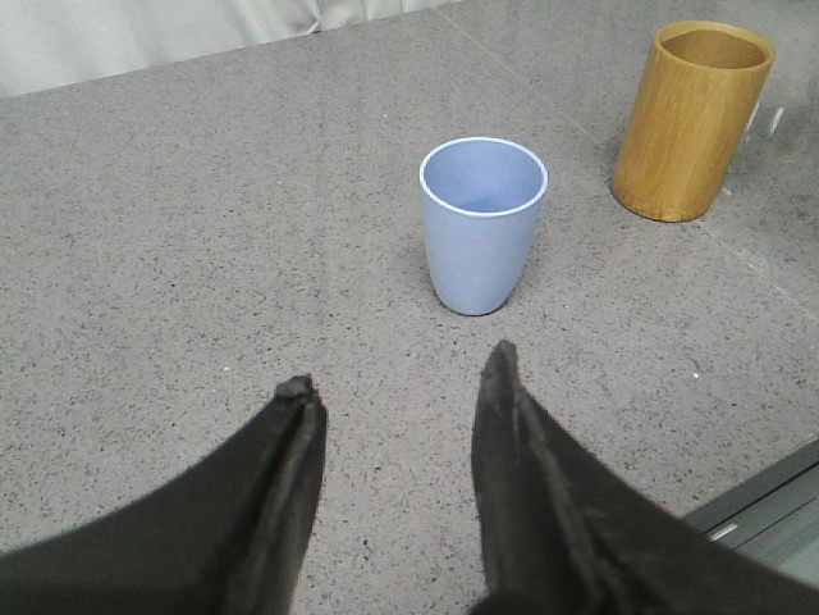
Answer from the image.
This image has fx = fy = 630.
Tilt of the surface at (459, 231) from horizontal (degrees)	83
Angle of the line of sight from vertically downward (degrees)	41
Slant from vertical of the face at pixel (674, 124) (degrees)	1
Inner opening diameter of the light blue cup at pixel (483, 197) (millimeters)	73
